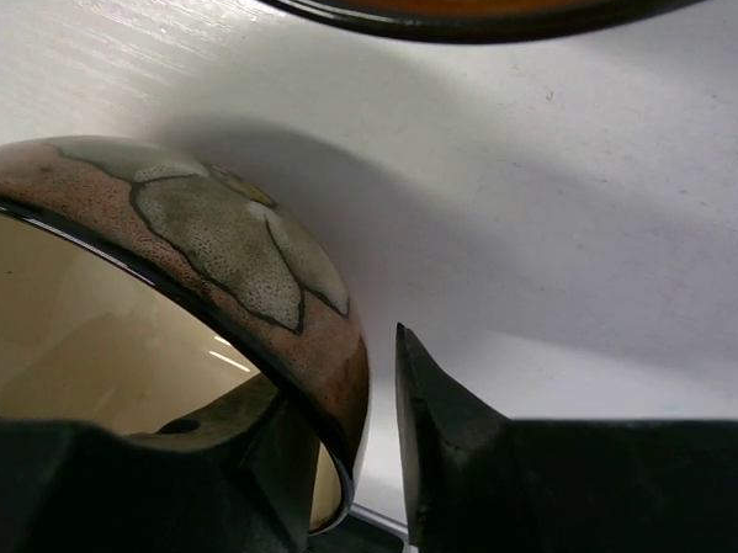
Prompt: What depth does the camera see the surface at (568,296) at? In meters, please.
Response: 0.136

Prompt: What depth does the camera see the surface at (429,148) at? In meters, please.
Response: 0.120

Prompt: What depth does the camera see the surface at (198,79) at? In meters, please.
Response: 0.127

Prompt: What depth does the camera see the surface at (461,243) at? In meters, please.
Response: 0.136

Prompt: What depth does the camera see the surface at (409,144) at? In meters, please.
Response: 0.121

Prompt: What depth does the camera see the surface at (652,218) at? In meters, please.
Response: 0.114

